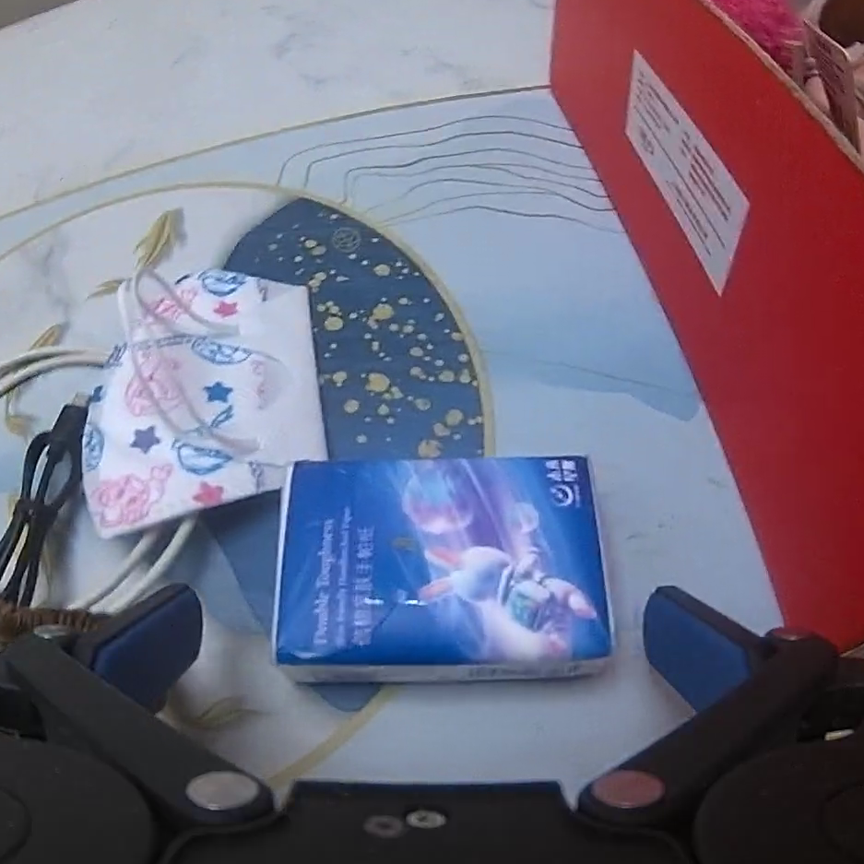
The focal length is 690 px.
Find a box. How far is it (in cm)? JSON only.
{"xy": [414, 571], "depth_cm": 13.6}
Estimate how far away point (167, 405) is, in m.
0.188
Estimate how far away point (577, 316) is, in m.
0.223
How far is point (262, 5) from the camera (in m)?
0.371
